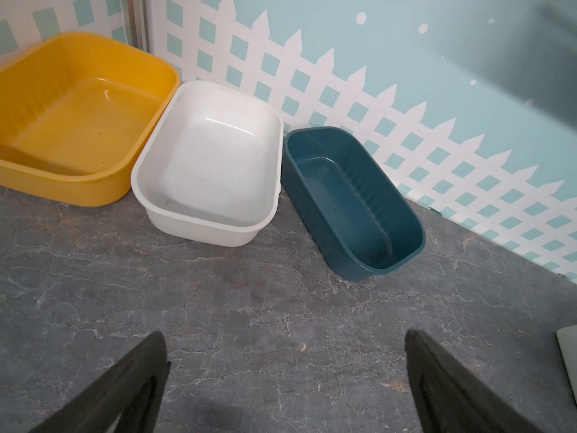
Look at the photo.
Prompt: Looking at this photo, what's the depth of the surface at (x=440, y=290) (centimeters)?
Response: 41.7 cm

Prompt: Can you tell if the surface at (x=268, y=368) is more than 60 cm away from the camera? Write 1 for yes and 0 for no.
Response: 0

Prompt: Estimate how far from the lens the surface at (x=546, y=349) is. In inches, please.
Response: 17.0 in

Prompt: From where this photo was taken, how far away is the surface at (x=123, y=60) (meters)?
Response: 0.356 m

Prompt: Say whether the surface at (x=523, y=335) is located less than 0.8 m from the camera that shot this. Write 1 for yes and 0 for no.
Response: 1

